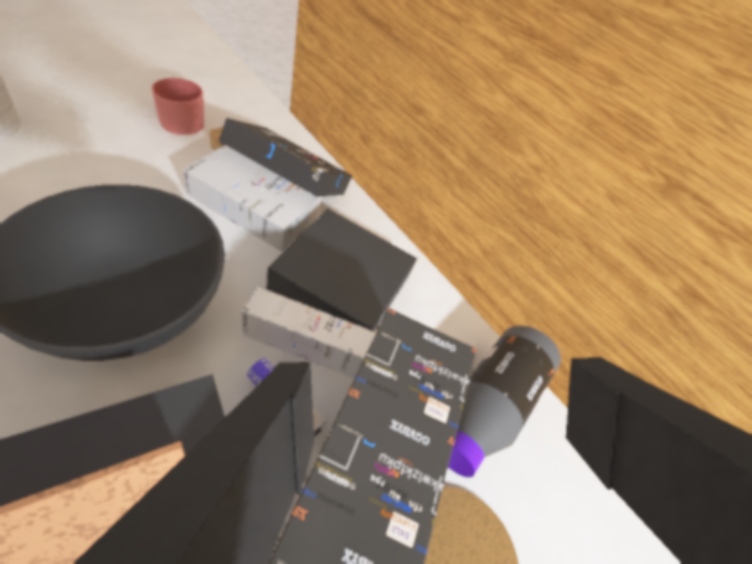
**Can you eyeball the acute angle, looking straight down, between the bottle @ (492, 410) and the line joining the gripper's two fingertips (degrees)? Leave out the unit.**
49

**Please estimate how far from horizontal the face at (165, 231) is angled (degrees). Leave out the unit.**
58

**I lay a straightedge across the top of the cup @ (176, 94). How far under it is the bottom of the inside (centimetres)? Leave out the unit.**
3

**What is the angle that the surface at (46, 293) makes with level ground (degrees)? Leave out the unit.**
47

